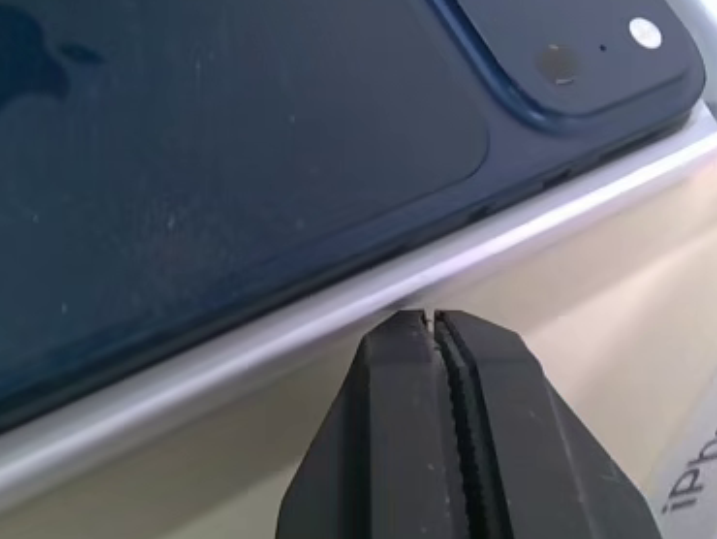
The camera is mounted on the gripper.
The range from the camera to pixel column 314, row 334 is 4in.
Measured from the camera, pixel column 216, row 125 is 4in away.
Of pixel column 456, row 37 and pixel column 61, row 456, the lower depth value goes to pixel column 61, row 456.
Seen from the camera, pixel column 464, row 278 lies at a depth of 4in.
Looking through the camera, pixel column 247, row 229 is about 3in away.
